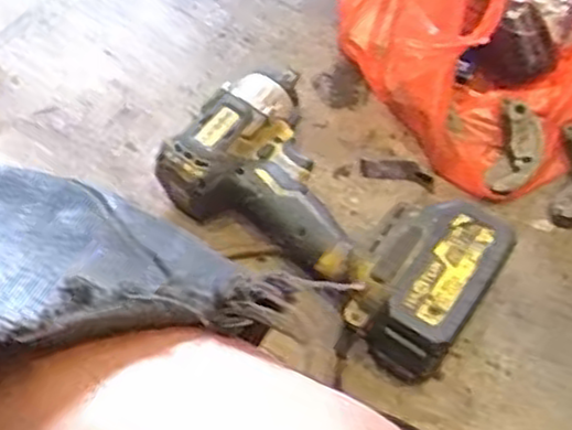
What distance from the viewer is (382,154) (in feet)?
2.28

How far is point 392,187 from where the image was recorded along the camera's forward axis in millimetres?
682

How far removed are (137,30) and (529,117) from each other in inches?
14.20

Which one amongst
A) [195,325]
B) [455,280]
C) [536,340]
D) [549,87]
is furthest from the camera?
[549,87]

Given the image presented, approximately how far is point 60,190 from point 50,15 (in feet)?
1.77

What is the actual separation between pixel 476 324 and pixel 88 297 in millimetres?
484

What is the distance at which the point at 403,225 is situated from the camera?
0.58 m

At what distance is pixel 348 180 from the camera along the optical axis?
68.8 centimetres

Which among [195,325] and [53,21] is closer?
[195,325]

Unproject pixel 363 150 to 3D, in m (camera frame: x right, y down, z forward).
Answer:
(0.066, -0.055, 0.696)

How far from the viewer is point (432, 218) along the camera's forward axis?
0.58 m

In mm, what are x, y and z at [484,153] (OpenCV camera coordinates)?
(172, -53, 708)

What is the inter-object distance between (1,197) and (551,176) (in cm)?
53.4

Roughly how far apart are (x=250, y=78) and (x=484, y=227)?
0.22 m

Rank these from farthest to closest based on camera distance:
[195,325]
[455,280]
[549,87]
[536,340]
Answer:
[549,87] → [536,340] → [455,280] → [195,325]

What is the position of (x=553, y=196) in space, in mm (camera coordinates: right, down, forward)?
(221, -16, 679)

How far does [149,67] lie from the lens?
0.73 meters

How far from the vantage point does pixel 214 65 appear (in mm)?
729

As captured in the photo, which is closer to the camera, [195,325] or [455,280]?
[195,325]

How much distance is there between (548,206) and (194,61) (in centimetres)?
33.2

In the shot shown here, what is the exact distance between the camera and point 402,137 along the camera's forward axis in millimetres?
700

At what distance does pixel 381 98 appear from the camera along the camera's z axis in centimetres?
73.1

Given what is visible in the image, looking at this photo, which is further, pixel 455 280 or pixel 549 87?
pixel 549 87
